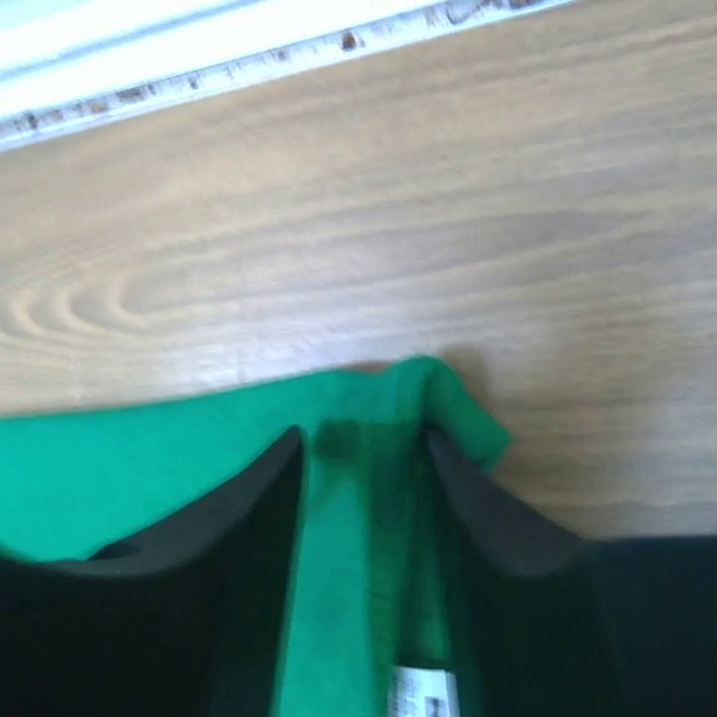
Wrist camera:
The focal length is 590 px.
Operator: Is the fingertip distance to the white label at 418,690 shorter than 2 inches? Write 1 for yes and 0 for no.
Robot: 0
